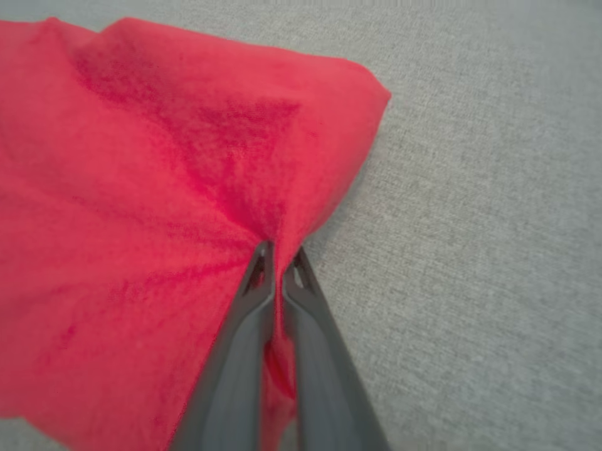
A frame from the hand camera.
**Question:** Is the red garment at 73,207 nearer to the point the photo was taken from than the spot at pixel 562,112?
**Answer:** yes

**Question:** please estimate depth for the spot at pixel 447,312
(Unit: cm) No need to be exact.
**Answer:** 12 centimetres

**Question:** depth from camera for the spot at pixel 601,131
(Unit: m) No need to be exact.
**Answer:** 0.16 metres

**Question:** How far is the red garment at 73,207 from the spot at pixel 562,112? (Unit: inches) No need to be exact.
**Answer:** 9 inches

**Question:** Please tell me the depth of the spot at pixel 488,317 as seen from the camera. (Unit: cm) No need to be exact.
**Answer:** 12 centimetres

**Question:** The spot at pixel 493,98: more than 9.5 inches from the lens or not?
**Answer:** no

